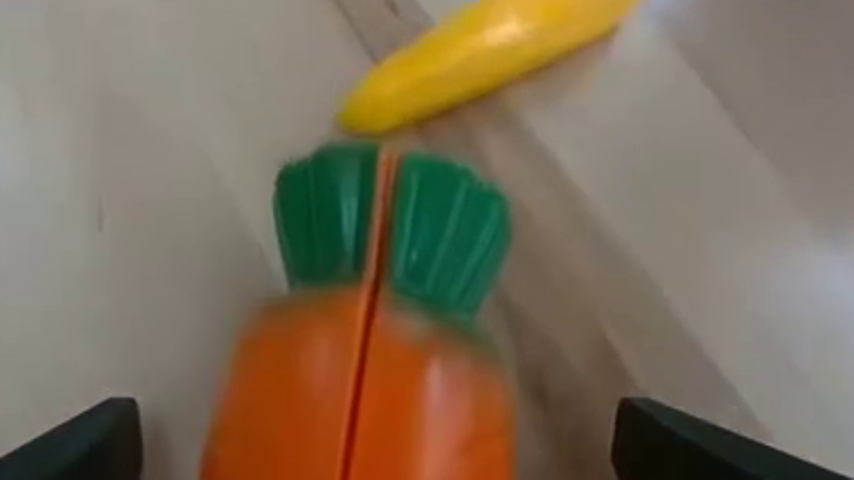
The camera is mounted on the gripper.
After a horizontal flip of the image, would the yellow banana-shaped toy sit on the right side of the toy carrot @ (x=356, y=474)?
No.
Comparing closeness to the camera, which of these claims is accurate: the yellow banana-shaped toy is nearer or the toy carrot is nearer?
The toy carrot is nearer.
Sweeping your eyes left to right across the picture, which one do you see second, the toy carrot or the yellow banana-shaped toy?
The yellow banana-shaped toy.
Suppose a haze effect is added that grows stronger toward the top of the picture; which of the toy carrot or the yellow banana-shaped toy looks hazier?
The yellow banana-shaped toy.
